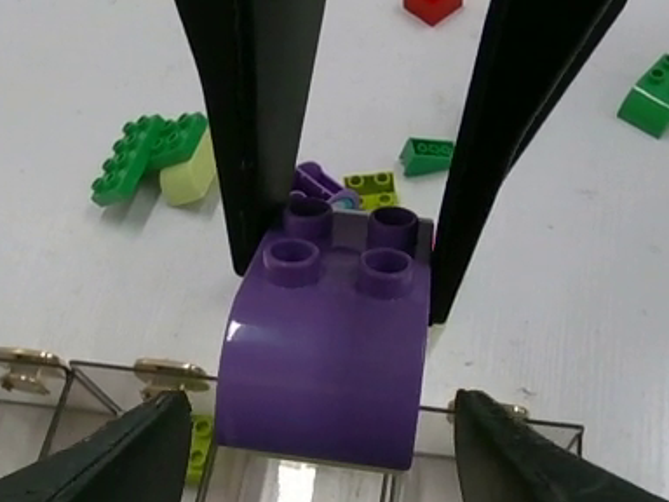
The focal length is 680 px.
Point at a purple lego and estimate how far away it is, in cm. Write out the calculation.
Pixel: (321, 372)
Edge pixels: (230, 317), (426, 342)
Size in the image = √((426 − 230)² + (342 − 317)²) = 198 px
Actual size ≈ 3.0 cm
Distance = focal length × actual size / size in the image = 680 × 3.0 / 198 = 10.3 cm
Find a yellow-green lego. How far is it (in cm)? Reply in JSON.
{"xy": [185, 182], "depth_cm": 42.0}
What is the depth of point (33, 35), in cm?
52.9
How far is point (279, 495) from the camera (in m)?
0.349
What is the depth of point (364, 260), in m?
0.110
